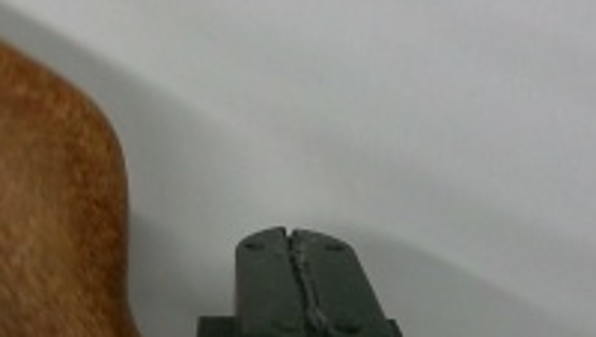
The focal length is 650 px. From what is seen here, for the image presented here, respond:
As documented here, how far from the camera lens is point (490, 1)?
0.438 ft

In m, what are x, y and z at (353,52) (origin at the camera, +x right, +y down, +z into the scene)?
(0.010, -0.022, 0.130)

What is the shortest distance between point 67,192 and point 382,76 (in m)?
0.06

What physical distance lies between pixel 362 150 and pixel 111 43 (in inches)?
2.09

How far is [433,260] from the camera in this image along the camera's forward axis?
0.395ft

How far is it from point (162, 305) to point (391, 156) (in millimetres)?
52

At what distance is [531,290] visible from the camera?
0.394 feet

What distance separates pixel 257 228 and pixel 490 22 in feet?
0.20

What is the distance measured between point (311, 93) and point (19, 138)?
0.180 ft

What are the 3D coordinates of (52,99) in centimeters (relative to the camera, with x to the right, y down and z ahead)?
(-3.8, -1.1, 9.9)

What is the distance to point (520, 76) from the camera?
0.427 feet

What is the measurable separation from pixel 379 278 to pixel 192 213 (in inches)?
1.45

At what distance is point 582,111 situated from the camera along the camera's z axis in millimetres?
129

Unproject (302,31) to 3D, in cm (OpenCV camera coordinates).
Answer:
(0.0, -2.6, 13.0)

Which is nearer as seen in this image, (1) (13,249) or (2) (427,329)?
(1) (13,249)

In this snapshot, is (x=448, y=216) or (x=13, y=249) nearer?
(x=13, y=249)

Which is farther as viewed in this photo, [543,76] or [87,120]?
[543,76]

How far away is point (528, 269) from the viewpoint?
12.1 cm

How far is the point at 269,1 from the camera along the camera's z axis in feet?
0.43

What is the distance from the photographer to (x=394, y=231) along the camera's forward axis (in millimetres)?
122

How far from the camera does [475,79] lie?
12.9 cm
